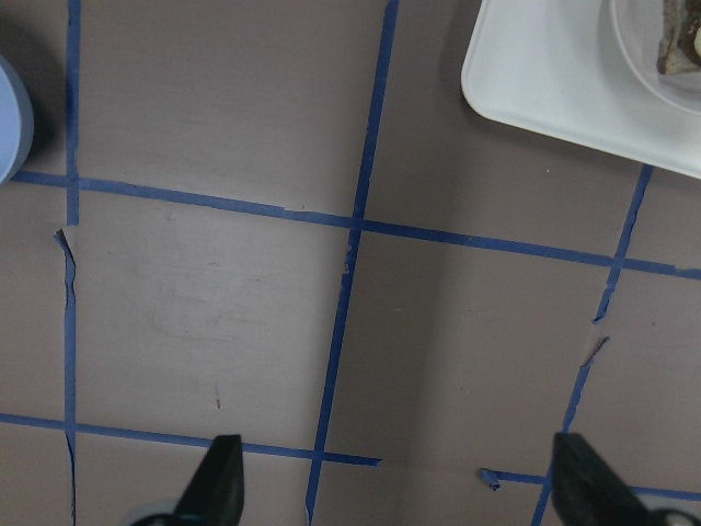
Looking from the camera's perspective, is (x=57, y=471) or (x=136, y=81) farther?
(x=57, y=471)

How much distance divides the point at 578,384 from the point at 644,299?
0.101 meters

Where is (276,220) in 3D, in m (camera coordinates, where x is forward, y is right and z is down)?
(0.441, -0.067, -0.038)

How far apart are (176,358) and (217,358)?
37mm

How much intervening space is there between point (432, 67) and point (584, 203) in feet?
0.586

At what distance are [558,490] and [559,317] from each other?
0.360m

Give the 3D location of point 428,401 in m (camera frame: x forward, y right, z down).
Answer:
(0.495, 0.073, 0.133)

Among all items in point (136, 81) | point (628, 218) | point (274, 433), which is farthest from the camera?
point (274, 433)

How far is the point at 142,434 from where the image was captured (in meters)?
0.494

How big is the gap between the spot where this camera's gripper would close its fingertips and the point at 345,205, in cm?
30.1

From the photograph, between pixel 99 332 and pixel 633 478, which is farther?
pixel 633 478

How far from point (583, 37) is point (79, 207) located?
0.439 metres

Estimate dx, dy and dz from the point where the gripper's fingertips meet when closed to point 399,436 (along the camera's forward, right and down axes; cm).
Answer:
(34.5, 3.3, 11.3)

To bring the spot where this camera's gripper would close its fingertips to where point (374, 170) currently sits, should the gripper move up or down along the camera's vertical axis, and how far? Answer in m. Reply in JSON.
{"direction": "up", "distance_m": 0.138}

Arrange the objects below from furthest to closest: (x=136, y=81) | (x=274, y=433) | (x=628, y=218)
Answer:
(x=274, y=433)
(x=628, y=218)
(x=136, y=81)

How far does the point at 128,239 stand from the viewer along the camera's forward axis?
440 mm

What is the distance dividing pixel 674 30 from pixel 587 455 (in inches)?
15.69

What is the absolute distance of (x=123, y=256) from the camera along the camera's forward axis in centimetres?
44.4

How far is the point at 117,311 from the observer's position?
458 millimetres

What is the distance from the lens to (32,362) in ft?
1.535

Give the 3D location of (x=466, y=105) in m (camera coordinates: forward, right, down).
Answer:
(0.421, 0.093, -0.132)

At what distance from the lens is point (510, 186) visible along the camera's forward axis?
441 millimetres

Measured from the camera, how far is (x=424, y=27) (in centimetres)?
40.3

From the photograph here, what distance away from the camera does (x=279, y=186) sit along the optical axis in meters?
0.433

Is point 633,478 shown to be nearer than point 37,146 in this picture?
No

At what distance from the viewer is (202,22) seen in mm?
396

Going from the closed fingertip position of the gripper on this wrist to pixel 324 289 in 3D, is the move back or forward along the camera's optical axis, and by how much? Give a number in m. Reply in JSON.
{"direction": "forward", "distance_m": 0.300}
